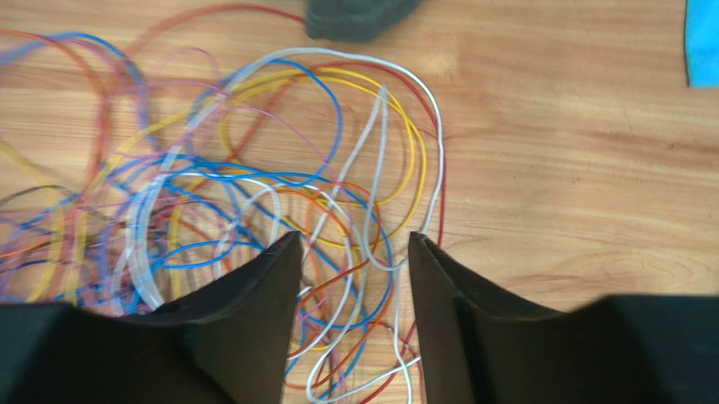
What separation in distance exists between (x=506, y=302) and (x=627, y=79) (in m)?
0.228

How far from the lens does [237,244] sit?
0.219 metres

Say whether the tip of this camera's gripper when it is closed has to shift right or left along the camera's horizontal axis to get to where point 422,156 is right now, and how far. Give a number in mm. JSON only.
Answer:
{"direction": "right", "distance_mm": 42}

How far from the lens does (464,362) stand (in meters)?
0.069

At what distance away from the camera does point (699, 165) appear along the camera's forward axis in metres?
0.228

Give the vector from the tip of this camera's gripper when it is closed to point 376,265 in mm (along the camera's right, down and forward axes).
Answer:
(14, 23, 74)

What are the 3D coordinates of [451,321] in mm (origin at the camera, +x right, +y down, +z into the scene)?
(21, 26, 77)

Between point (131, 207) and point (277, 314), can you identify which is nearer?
point (277, 314)

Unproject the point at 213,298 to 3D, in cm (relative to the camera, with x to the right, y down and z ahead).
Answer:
(-3.2, 2.2, 8.1)

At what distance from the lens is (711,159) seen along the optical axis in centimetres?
22.8

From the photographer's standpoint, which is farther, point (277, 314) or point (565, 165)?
point (565, 165)

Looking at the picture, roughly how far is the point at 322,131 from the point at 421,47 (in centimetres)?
8.1

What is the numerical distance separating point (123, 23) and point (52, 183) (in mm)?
107

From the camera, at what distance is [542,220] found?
0.226 metres

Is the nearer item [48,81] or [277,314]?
[277,314]

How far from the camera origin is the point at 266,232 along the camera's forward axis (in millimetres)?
221

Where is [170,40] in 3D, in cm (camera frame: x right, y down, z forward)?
(-11.3, -9.8, 22.0)

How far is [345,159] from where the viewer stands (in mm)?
223

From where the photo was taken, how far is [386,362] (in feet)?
0.736

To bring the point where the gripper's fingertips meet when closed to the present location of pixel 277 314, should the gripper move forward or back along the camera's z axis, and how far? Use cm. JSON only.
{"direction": "back", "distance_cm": 4.7}

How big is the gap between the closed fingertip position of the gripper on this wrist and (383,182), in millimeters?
81

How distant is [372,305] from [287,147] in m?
0.110

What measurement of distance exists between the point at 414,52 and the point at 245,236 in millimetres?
154

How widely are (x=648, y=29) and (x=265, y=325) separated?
28.4 cm

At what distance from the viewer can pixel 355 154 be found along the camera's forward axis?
0.223 meters
